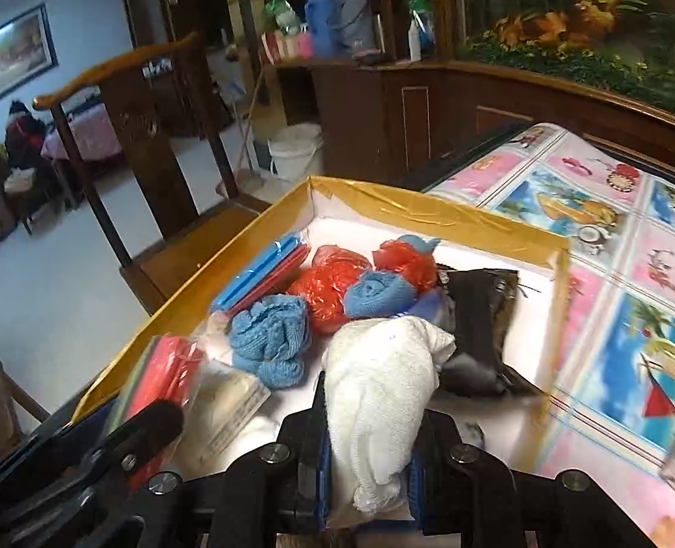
Q: Report the point-to-point distance between the surface at <470, 82> and the surface at <415, 222>.
A: about 1172mm
Q: Report the point-to-point distance between the surface at <327, 259> and the surface at <88, 247>.
A: about 2665mm
Q: Report the point-to-point distance between the surface at <89, 318> and the surface at <155, 107>.
A: about 1333mm
